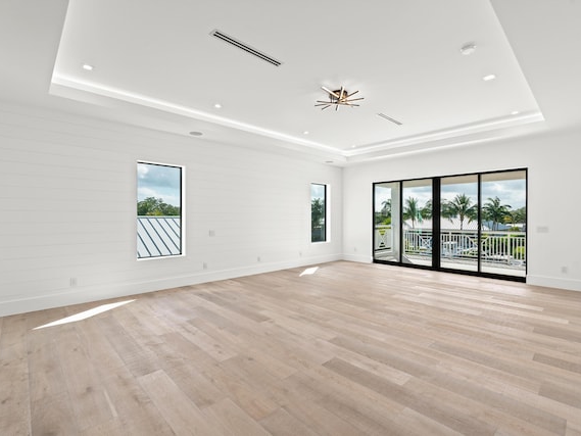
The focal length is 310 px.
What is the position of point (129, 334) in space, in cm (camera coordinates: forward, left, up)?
(336, 175, -126)

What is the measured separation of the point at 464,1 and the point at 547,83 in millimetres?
1873

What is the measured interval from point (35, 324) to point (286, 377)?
3215 millimetres

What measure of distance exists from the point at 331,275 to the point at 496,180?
3989mm

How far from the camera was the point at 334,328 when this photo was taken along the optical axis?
11.6 feet

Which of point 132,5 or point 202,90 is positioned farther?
point 202,90

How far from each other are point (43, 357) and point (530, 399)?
399cm

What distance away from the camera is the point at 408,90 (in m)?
4.16

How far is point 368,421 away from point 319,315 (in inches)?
81.3

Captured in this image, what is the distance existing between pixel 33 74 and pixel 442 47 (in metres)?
4.26

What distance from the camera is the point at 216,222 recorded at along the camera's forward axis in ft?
20.4

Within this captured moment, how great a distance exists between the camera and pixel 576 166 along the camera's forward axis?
17.8 ft

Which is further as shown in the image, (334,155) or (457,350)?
(334,155)

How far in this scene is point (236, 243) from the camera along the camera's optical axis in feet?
21.4

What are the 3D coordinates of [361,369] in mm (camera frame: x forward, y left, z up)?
(2599, -598, -1266)

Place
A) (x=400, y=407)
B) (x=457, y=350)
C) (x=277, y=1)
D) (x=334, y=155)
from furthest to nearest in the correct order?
(x=334, y=155)
(x=457, y=350)
(x=277, y=1)
(x=400, y=407)

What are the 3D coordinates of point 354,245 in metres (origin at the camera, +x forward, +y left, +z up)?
(8.86, -1.83, -0.79)

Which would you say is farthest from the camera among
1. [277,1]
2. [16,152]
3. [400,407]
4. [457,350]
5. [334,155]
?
[334,155]

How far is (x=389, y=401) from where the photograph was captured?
215cm

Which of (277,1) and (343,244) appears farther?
(343,244)

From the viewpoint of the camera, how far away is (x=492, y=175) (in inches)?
256

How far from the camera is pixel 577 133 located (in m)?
5.44

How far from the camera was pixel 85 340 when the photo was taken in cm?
319
